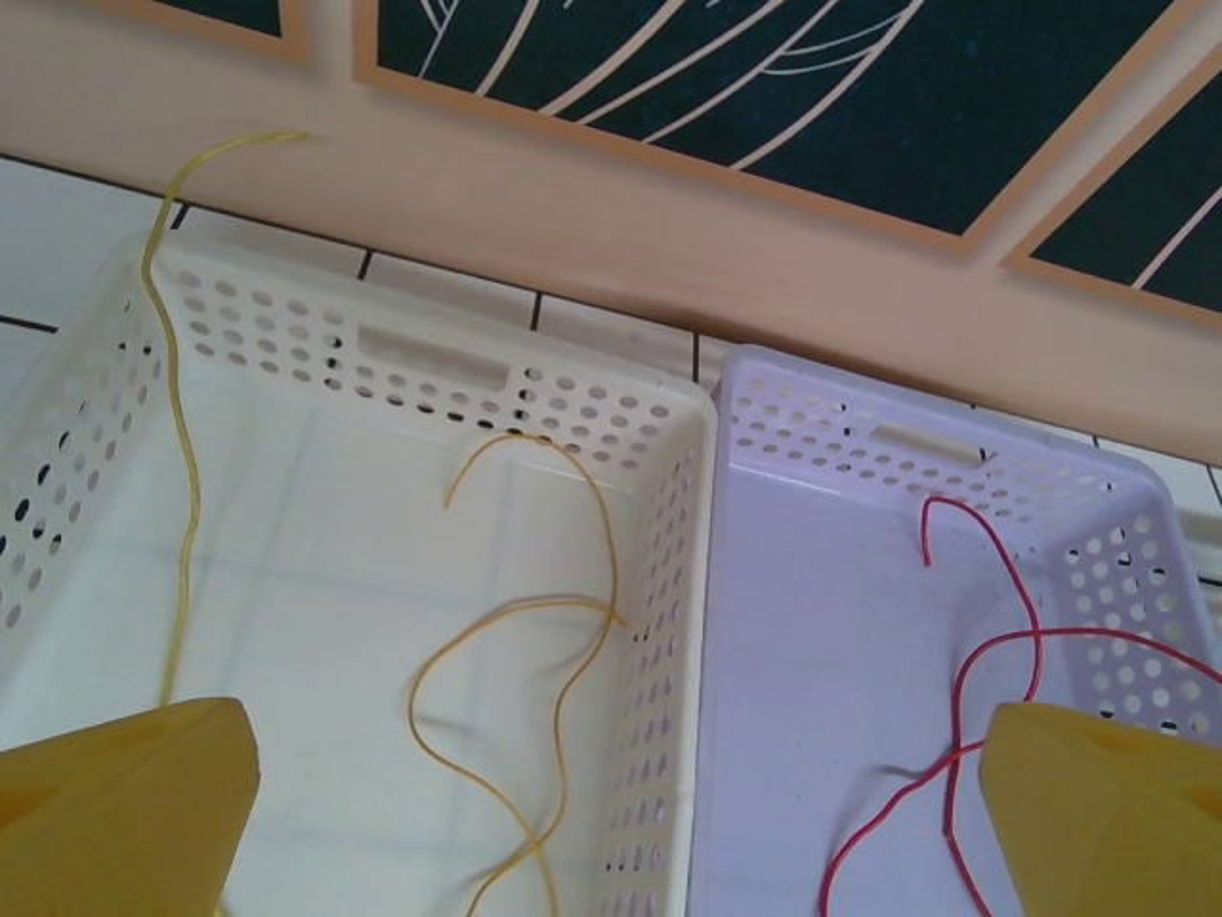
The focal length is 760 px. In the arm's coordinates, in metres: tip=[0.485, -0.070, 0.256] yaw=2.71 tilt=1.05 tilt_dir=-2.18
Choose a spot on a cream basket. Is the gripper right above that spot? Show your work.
Cream basket: at (384, 352)
Where the gripper would land: (427, 871)
Gap right in the picture ≈ -0.051 m
Gap up in the picture ≈ 0.200 m
Picture right, in the arm's axes = (cos(yaw), sin(yaw)) = (cos(2.71), sin(2.71)) = (-0.908, 0.418)
Picture up, in the arm's axes = (-sin(yaw), cos(yaw)) = (-0.418, -0.908)
Move = gap right × picture right + gap up × picture up = -0.051 × (-0.908, 0.418) + 0.200 × (-0.418, -0.908) = (-0.037, -0.203) m
Target = tip + move = (0.485, -0.070) + (-0.037, -0.203) = (0.448, -0.273) m
Distance to move = √((-0.037)² + (-0.203)²) = 0.206 m
Lined up (within 0.02 m)? 0.206 ≥ 0.02, so no
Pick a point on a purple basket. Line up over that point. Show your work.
Purple basket: at (896, 411)
Where the gripper would land: (427, 871)
Gap right in the picture ≈ 0.194 m
Gap up in the picture ≈ 0.202 m
Picture right, in the arm's axes = (cos(yaw), sin(yaw)) = (cos(2.71), sin(2.71)) = (-0.908, 0.418)
Picture up, in the arm's axes = (-sin(yaw), cos(yaw)) = (-0.418, -0.908)
Move = gap right × picture right + gap up × picture up = 0.194 × (-0.908, 0.418) + 0.202 × (-0.418, -0.908) = (-0.261, -0.102) m
Target = tip + move = (0.485, -0.070) + (-0.261, -0.102) = (0.224, -0.172) m
Distance to move = √((-0.261)² + (-0.102)²) = 0.280 m
Lined up already (within 0.02 m)? 0.280 ≥ 0.02, so no
